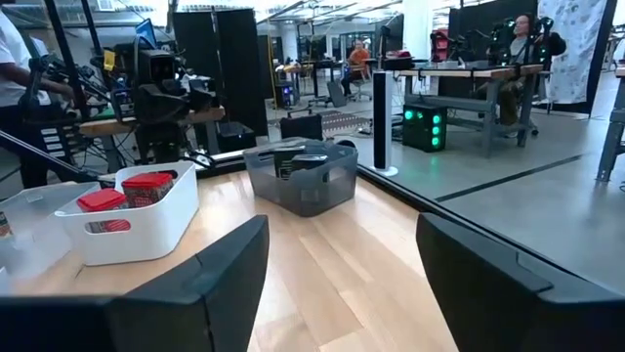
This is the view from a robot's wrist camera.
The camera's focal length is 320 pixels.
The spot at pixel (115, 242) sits 0.4 m from the camera.
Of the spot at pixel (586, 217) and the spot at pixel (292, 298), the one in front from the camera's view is the spot at pixel (292, 298).
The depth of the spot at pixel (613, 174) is 2.7 m.
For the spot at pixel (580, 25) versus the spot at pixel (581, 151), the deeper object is the spot at pixel (580, 25).
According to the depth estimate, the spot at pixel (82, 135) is 2.1 m from the camera.
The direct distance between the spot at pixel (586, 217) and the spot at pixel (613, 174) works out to 1.0 m.
